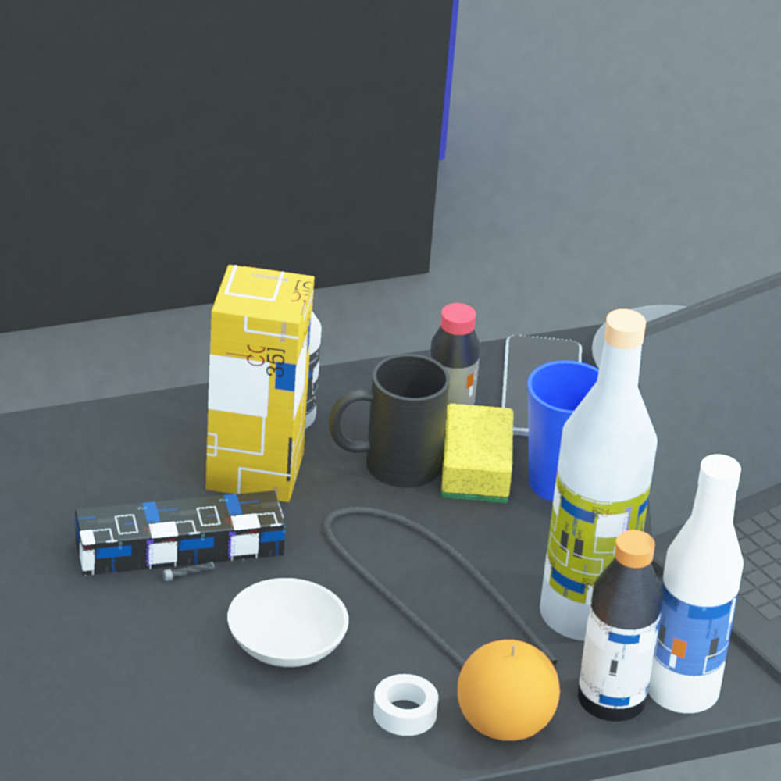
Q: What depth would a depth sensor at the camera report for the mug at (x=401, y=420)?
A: 2.44 meters
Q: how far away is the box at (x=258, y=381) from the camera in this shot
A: 2.38 meters
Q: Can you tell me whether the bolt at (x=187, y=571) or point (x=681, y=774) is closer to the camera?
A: The bolt at (x=187, y=571)
